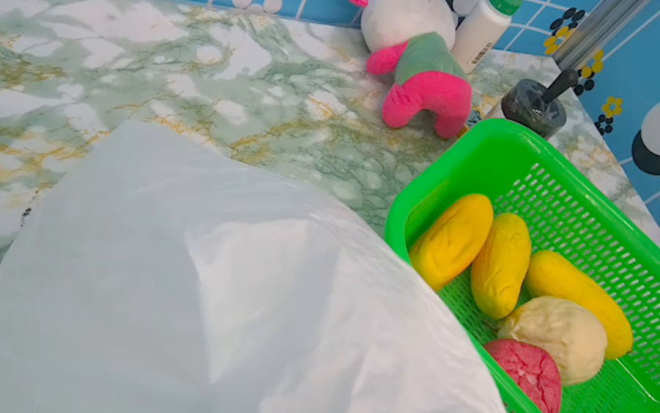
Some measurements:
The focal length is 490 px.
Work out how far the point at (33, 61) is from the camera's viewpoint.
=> 415 millimetres
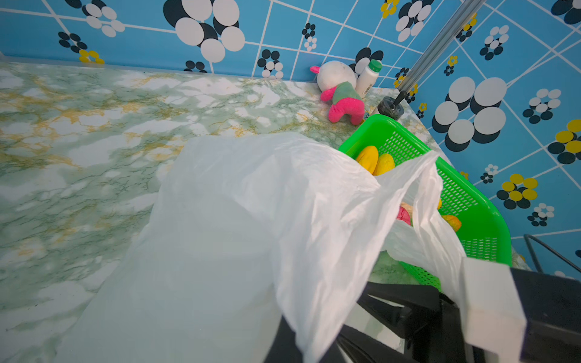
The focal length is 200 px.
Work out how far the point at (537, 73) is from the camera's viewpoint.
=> 528 millimetres
